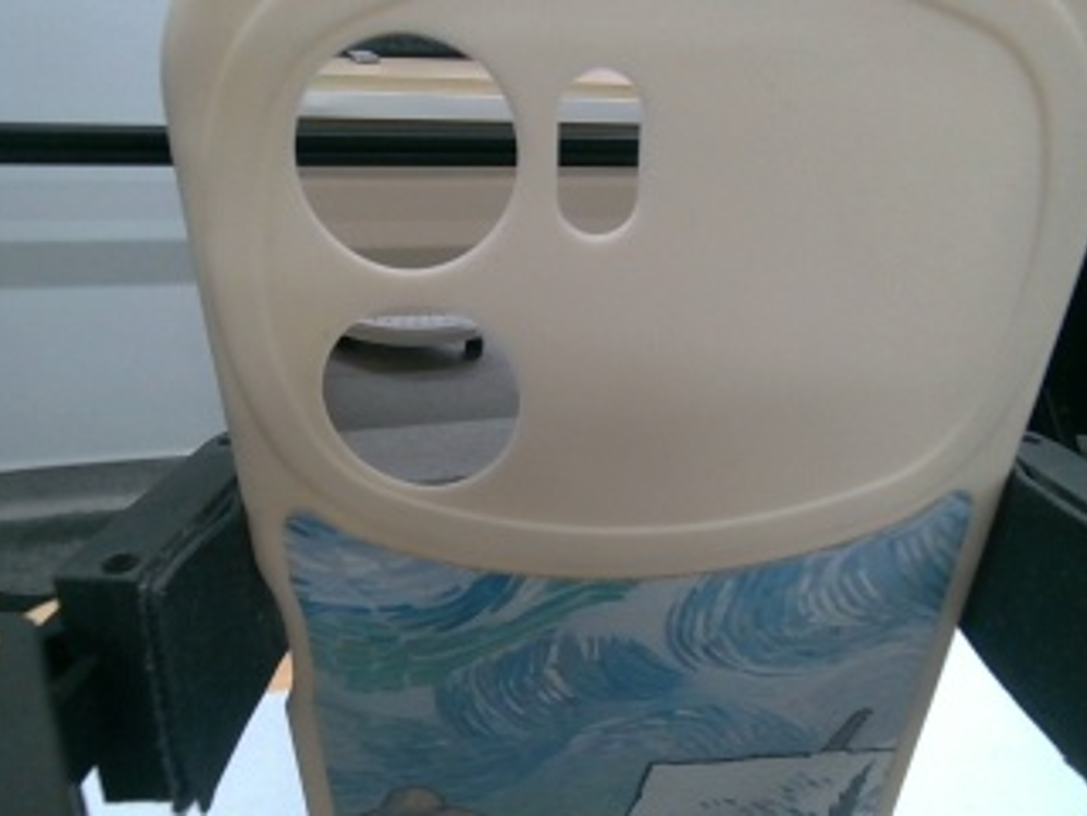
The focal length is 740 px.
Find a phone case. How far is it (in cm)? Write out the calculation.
Location: (636, 447)
Opposite edges: (225, 408), (1030, 408)
Size in the image = 1030 - 225 = 805 px
Physical size ≈ 7.5 cm
Depth = focal length * physical size / size in the image = 740 * 7.5 / 805 = 6.9 cm
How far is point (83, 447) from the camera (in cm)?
131.0
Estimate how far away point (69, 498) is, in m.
1.315
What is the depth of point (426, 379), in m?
1.829
